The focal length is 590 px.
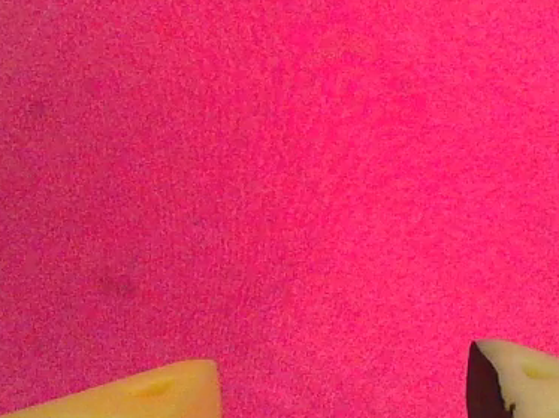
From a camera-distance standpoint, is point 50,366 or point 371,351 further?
point 371,351

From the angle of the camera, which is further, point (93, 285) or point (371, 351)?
point (371, 351)

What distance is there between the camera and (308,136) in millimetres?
166

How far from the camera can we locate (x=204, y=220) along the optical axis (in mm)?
161

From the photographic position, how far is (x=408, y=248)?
181 millimetres

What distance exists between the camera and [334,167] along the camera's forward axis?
17.0 centimetres

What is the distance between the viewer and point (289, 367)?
6.85 inches

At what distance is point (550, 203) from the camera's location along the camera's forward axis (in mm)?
195

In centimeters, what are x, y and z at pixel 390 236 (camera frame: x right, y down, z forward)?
(3.4, 0.8, 17.8)

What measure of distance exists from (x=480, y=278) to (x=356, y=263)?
4.5 cm

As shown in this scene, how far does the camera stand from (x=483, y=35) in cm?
17.9

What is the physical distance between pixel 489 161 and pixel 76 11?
0.129 m

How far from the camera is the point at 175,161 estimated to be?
15.7 cm

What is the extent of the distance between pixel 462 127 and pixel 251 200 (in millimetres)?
71

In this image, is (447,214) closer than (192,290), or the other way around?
(192,290)

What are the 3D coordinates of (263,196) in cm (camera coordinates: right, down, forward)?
(-0.4, -0.4, 16.5)

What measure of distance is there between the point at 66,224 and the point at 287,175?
5.8cm

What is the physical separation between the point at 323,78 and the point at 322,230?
0.044 meters

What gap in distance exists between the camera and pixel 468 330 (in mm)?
191

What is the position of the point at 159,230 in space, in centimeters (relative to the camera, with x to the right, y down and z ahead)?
(-3.1, 0.5, 15.8)

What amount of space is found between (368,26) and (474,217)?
2.76 inches
